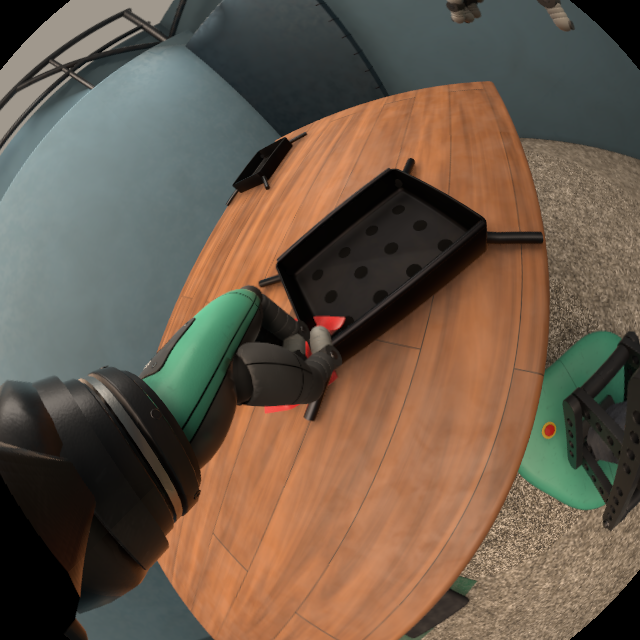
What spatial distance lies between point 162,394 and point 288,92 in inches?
75.56

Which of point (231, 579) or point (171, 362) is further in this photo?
point (231, 579)

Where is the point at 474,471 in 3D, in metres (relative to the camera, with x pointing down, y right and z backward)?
(0.151, 0.154, -0.176)

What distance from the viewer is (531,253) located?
8.39 inches

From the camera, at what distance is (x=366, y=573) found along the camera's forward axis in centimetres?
17.4

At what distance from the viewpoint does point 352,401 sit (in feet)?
0.932

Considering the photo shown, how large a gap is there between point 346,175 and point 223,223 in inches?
19.83

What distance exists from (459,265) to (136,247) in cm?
143.2

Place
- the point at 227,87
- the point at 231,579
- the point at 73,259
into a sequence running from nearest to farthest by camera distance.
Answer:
the point at 231,579 → the point at 73,259 → the point at 227,87

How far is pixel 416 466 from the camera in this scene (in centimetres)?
21.2

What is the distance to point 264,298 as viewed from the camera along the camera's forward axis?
0.474ft

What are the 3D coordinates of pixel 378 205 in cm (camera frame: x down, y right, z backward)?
(-19.4, 9.9, -37.5)

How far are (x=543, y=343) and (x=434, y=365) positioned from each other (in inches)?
5.10

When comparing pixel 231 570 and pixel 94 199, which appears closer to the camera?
pixel 231 570

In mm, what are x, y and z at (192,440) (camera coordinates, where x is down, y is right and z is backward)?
(38, -40, -63)

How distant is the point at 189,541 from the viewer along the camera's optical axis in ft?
1.082

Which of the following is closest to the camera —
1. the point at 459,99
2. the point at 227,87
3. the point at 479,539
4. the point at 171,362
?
the point at 171,362

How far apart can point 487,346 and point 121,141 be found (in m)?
1.714

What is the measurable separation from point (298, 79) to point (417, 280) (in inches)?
67.72

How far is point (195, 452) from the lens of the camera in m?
0.064

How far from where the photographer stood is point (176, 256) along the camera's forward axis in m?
1.224

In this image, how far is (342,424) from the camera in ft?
0.915
